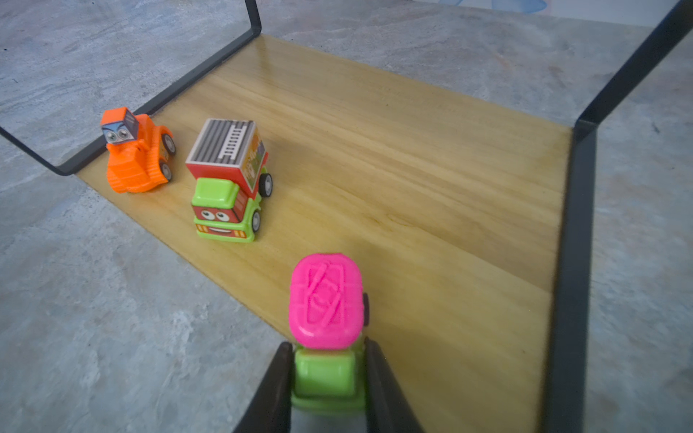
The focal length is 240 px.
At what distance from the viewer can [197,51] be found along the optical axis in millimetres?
256

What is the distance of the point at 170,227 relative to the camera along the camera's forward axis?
0.137 m

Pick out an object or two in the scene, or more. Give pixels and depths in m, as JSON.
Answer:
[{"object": "truck", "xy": [229, 180], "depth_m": 0.114}, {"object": "pink-and-green car", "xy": [324, 300], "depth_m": 0.079}, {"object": "orange car", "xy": [135, 157], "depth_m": 0.136}, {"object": "black post", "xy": [573, 263], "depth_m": 0.116}]

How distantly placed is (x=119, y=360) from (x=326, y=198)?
125 mm

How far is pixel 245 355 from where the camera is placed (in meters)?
0.114

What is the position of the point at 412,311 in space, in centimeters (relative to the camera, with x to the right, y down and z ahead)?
(3.8, 4.1, 11.0)

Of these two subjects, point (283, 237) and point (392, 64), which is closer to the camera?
point (283, 237)

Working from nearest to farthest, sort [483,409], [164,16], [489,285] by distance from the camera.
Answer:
[483,409]
[489,285]
[164,16]

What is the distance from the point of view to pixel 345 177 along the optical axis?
150 millimetres

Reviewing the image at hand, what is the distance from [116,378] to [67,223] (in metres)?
0.105

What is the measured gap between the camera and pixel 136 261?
14.0 cm

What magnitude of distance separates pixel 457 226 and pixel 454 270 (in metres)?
0.024

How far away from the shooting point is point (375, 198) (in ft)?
0.462

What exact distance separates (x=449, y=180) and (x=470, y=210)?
2.1 cm

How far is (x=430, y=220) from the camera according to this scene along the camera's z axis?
13.3cm

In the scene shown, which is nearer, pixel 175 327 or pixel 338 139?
pixel 175 327

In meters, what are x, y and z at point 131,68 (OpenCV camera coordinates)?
(-0.197, -0.139, 0.246)

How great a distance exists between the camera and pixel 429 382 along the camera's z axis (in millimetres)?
97
